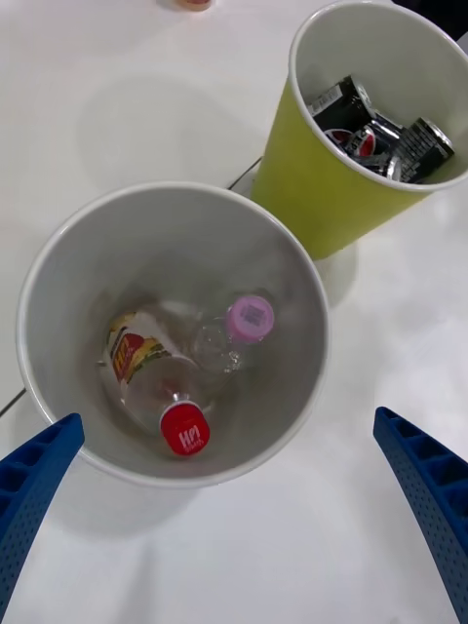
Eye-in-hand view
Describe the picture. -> Seen from above between two blue gripper fingers, one bin holds two small clear bottles with red and pink caps, and a yellow-green bin beside it holds small black cans.
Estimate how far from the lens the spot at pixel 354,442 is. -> That's 19.6 inches.
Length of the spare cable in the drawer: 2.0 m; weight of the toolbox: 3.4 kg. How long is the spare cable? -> 2.0 m
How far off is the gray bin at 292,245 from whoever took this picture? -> That's 11.3 inches.
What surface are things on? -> They are on a smooth, white surface.
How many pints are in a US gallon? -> There are 8 pints in a US gallon.
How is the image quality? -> Evenly lit but slightly soft
